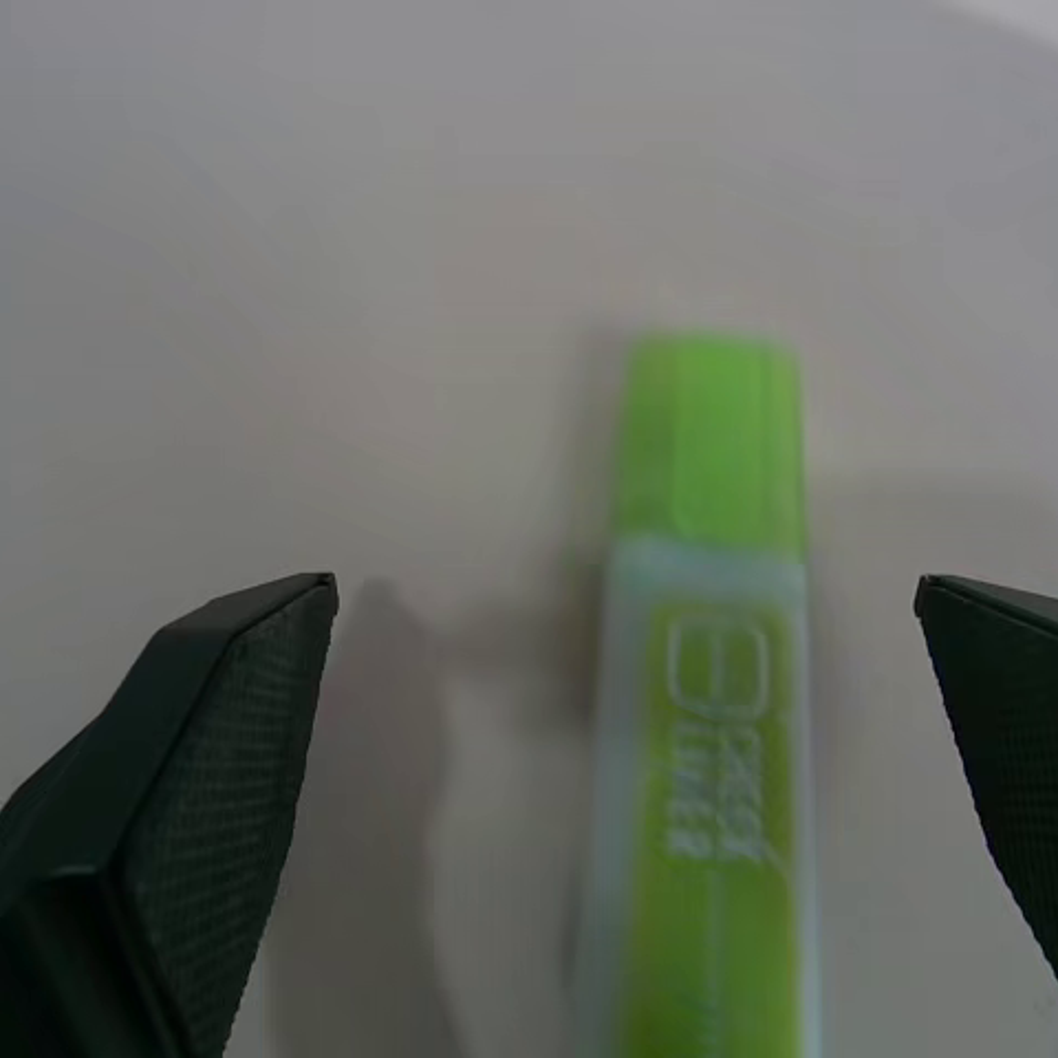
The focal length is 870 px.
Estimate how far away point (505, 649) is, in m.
0.111
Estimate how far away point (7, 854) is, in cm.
5.6
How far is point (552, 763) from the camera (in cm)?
10.7
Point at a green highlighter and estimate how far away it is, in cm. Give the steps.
Pixel: (706, 728)
Endpoints: (598, 696), (807, 696)
Size in pixels = 807 − 598 = 209 px
True size ≈ 2.4 cm
Distance = focal length × true size / size in pixels = 870 × 2.4 / 209 = 10.0 cm
